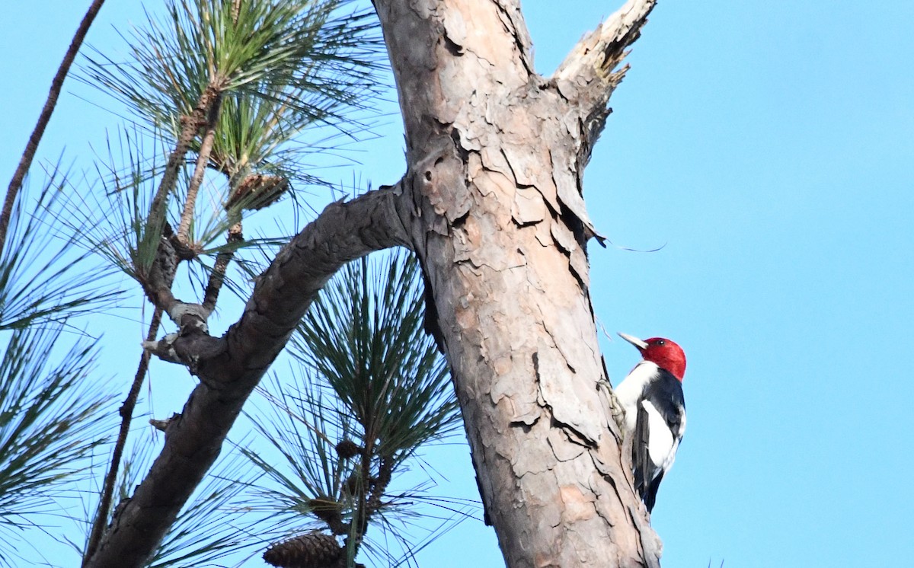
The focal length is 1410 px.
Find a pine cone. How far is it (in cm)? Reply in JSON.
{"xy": [257, 191], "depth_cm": 151.6}
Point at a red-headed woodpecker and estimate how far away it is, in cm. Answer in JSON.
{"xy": [653, 412], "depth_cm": 160.4}
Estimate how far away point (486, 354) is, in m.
1.094
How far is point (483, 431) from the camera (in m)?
1.077
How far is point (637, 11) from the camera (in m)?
1.217
